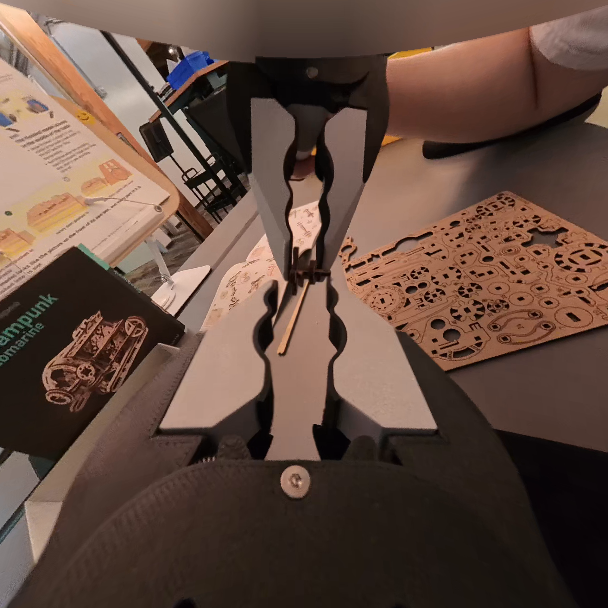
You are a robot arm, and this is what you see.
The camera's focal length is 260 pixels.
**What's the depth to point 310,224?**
43.5 cm

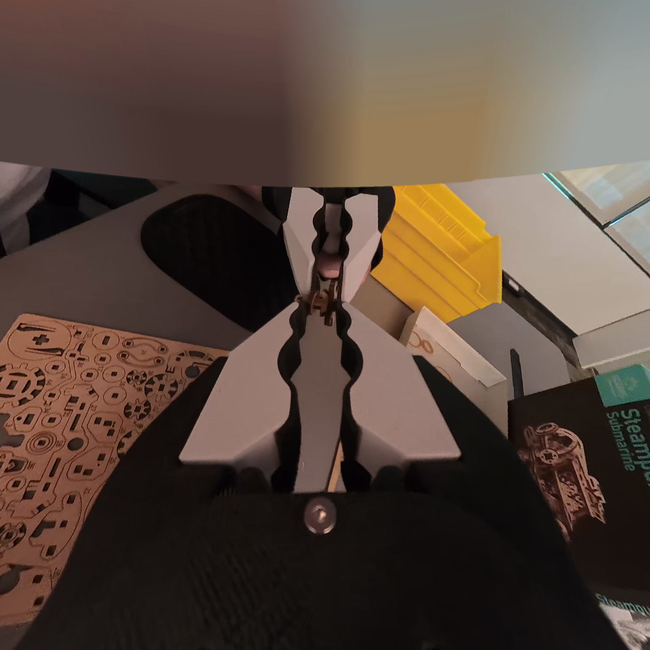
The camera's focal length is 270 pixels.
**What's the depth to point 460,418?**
7.3 cm

